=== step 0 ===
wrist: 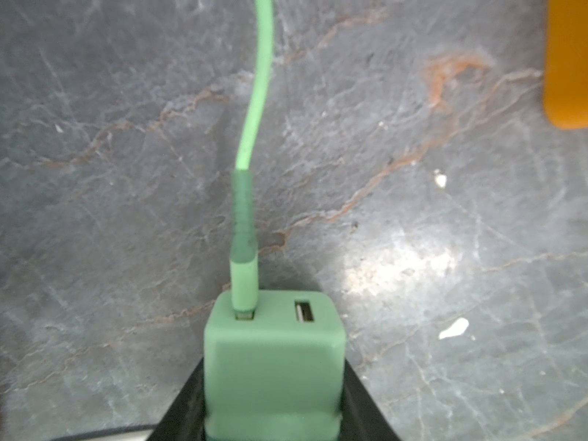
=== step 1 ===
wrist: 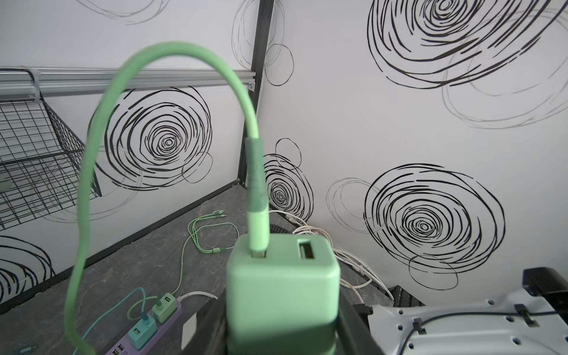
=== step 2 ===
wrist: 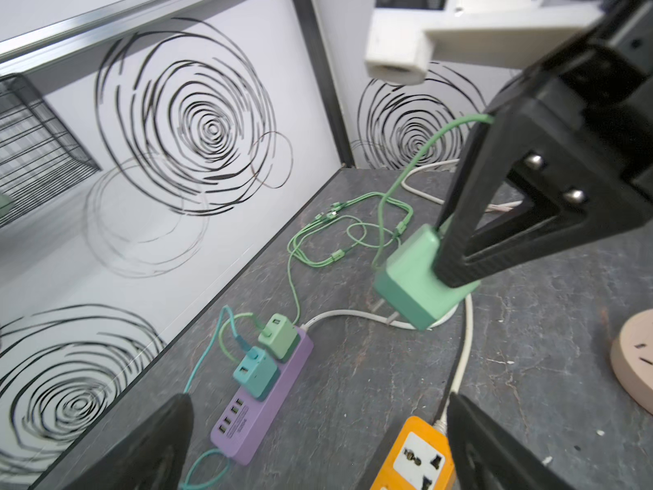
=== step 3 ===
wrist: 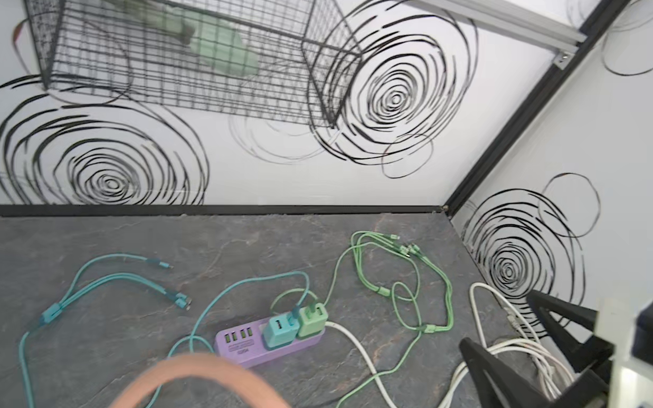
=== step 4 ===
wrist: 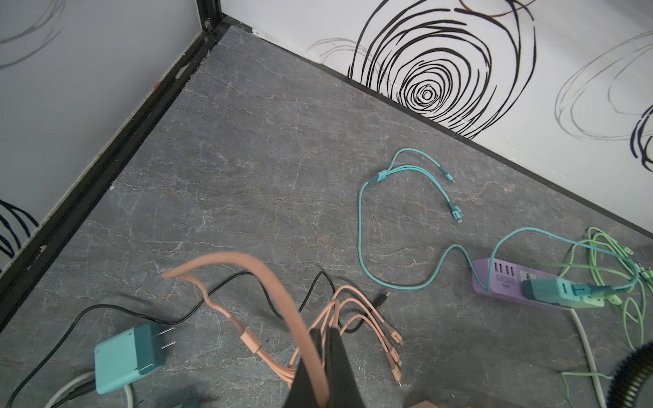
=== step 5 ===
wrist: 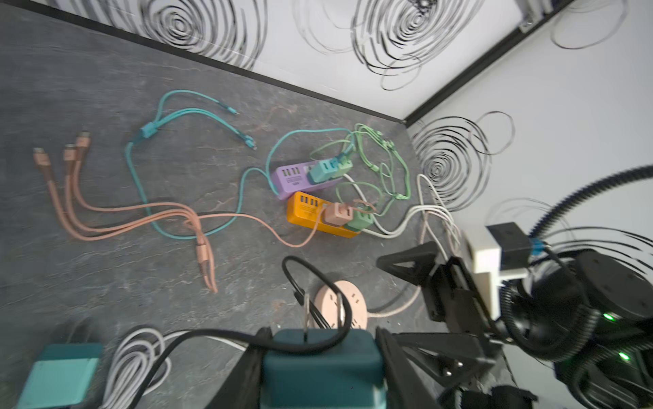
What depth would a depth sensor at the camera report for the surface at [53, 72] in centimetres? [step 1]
Measured from the camera, the surface at [53, 72] is 31.8 centimetres away.
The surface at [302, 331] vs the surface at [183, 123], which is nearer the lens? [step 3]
Of the surface at [183, 123] and the surface at [302, 331], the one nearer the lens is the surface at [302, 331].
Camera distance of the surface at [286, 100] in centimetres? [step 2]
The surface at [286, 100] has a depth from the camera of 63.3 centimetres.
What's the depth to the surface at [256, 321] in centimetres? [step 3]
The surface at [256, 321] has a depth from the camera of 51.0 centimetres.
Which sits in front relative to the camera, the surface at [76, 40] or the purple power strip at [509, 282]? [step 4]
Of the purple power strip at [509, 282] and the surface at [76, 40], the one nearer the lens is the surface at [76, 40].
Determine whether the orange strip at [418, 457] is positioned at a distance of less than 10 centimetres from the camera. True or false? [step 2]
false
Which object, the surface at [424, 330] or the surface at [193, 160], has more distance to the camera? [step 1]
Comparing the surface at [193, 160] and the surface at [424, 330], the more distant object is the surface at [193, 160].
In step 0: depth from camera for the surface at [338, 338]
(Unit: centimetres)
The camera is separated from the surface at [338, 338] by 6.7 centimetres.
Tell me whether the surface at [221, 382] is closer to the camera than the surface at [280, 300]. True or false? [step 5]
true
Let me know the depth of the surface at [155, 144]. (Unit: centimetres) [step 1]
As far as I can tell, the surface at [155, 144] is 55.0 centimetres from the camera.
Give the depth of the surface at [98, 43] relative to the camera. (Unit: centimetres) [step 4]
The photo places the surface at [98, 43] at a depth of 27.1 centimetres.
